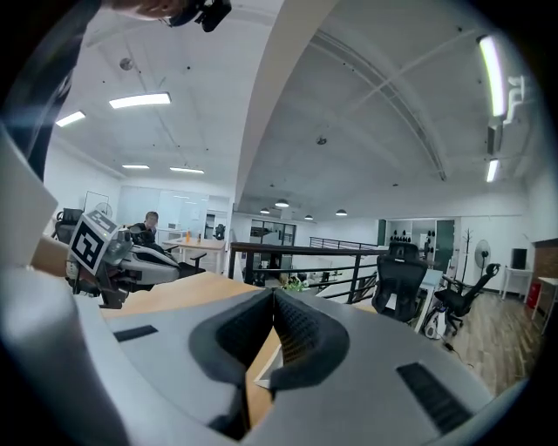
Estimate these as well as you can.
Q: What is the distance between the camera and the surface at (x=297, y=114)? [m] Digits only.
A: 2.16
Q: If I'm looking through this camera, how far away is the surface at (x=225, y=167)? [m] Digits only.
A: 4.81
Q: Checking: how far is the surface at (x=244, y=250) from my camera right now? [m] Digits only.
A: 1.08
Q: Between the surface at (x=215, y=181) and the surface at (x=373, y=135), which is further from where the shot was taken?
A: surface at (x=215, y=181)
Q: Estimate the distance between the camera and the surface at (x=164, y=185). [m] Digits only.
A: 4.04
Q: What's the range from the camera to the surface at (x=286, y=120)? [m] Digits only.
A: 2.35
